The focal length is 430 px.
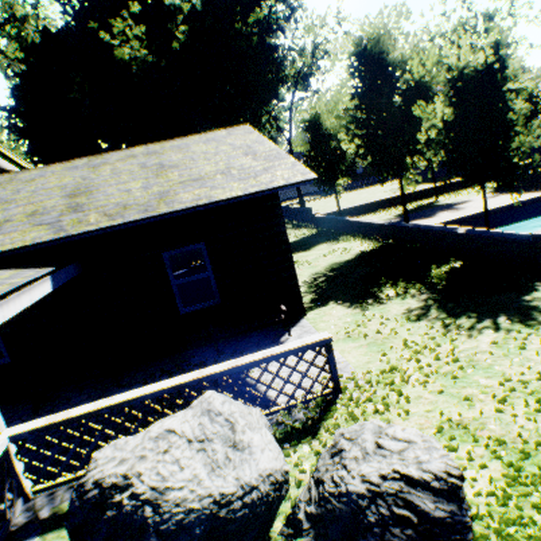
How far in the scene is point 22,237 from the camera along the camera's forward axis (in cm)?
896

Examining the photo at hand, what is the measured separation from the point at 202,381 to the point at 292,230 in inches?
986

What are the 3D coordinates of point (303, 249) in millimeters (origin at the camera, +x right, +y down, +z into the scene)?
(1753, -1032, 21985)

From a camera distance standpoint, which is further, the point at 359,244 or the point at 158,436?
the point at 359,244

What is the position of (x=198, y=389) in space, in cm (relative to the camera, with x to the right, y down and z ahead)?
(-139, 236, 851)

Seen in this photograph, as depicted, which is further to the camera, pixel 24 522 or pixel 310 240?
pixel 310 240

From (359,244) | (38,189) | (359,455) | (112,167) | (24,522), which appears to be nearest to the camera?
(359,455)

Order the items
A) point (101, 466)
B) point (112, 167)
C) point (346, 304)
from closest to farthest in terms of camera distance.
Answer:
point (101, 466) → point (346, 304) → point (112, 167)

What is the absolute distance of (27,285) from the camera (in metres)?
6.99

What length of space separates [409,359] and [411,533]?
4.07 metres

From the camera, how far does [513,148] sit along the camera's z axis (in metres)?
12.7

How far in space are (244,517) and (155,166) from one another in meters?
10.6

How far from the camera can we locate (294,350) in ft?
21.8

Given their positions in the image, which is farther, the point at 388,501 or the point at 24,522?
the point at 24,522

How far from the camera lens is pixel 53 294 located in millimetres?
10303

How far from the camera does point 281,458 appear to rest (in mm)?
4510

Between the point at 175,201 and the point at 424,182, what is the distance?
41.9 metres

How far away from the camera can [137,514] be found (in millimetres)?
3760

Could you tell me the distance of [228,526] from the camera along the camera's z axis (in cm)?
370

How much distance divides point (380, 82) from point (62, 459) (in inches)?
679

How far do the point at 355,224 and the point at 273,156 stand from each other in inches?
465

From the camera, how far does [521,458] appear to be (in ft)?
15.0

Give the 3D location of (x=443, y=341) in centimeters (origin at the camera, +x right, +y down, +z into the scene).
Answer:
(333, 136, 800)
